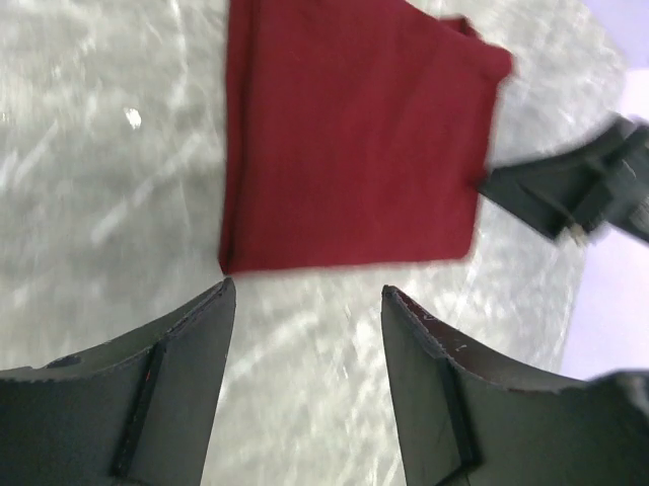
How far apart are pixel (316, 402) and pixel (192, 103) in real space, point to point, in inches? 10
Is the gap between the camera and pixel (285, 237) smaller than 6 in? No.
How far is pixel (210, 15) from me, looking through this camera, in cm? 22
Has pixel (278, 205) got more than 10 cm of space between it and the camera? Yes.
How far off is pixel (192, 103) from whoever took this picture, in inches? 9
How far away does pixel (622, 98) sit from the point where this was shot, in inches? 27
